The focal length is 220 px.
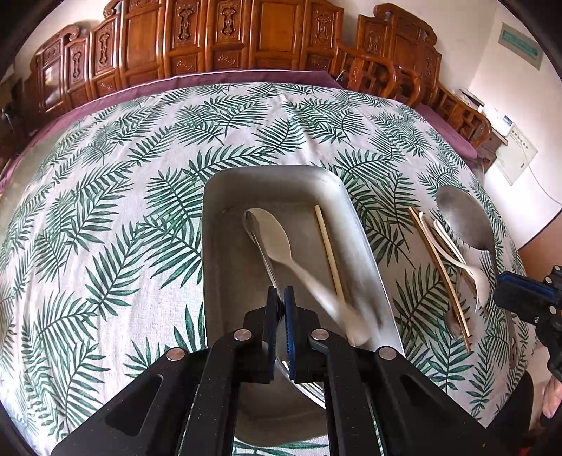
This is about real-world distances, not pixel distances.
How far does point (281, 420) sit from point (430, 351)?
0.162 metres

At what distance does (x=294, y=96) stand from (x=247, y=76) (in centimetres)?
54.8

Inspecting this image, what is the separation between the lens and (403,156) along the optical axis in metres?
0.338

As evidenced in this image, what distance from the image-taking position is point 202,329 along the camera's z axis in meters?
0.157

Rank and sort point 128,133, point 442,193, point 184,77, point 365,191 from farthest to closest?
1. point 184,77
2. point 128,133
3. point 365,191
4. point 442,193

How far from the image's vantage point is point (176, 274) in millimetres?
178

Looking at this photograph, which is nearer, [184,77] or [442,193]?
[442,193]

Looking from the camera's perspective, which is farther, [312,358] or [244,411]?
[244,411]

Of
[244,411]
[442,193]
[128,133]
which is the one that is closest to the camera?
[442,193]

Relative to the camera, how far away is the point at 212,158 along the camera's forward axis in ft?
0.861

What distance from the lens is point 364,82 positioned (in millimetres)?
681

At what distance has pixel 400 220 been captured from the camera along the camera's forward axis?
247mm

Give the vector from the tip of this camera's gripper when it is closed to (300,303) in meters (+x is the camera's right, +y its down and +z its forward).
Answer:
(0.017, 0.020, 0.046)

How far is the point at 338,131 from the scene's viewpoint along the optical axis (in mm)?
341

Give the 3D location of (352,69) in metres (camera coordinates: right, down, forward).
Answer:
(0.328, -0.772, 0.719)

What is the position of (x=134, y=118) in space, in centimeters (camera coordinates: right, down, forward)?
(-30.5, -25.2, 32.0)

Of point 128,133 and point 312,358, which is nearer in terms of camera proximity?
point 312,358

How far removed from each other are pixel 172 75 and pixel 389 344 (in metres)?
1.286

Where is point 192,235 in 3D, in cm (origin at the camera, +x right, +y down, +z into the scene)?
(-8.7, -0.4, 20.1)

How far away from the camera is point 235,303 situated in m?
0.172

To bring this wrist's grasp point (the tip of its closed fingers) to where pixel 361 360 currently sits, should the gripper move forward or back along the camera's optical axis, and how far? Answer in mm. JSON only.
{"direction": "back", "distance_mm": 61}

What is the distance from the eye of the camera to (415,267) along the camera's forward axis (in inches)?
8.40

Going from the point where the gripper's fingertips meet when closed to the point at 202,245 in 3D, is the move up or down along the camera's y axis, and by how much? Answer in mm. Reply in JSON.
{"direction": "up", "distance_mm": 31}

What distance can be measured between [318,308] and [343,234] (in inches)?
2.75

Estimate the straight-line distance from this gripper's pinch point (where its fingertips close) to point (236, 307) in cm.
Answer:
5.8

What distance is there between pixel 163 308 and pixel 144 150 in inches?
9.65

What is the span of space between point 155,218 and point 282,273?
0.484 feet
